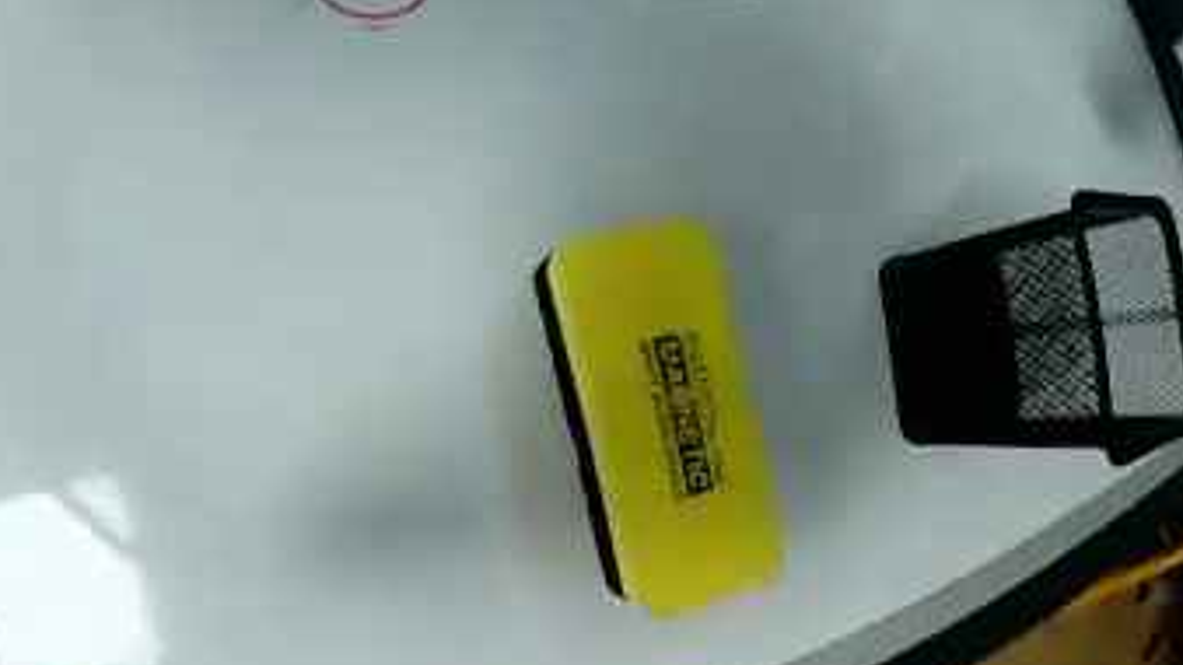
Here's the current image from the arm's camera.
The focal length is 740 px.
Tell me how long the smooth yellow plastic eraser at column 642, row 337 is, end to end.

I'd guess 11.0 cm.

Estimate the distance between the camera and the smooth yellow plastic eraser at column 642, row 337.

Its depth is about 20.1 cm.

